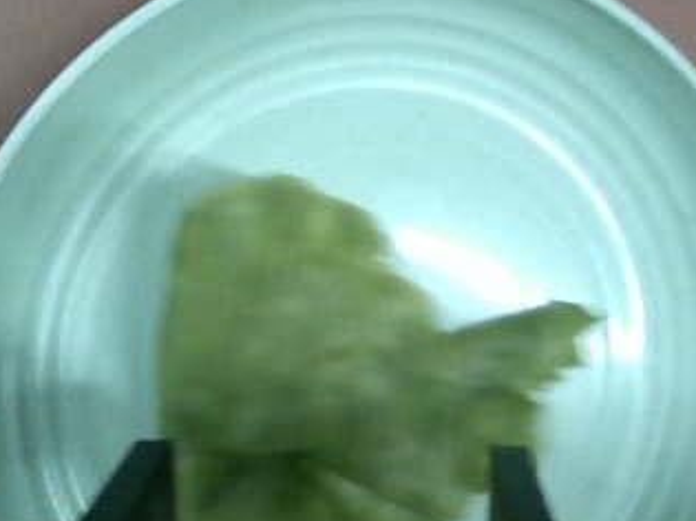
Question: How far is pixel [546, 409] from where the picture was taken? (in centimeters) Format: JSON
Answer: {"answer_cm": 21.3}

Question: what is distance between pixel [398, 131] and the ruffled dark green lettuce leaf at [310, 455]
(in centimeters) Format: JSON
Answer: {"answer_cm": 7.6}

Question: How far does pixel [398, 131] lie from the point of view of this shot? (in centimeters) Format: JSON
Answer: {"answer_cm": 20.1}

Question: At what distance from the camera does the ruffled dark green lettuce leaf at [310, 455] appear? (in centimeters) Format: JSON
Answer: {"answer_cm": 18.9}

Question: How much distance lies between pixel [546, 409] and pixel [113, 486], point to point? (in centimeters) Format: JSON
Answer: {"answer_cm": 11.0}

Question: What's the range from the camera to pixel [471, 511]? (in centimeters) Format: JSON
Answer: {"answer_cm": 20.8}

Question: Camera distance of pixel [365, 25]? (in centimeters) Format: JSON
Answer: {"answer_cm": 19.0}

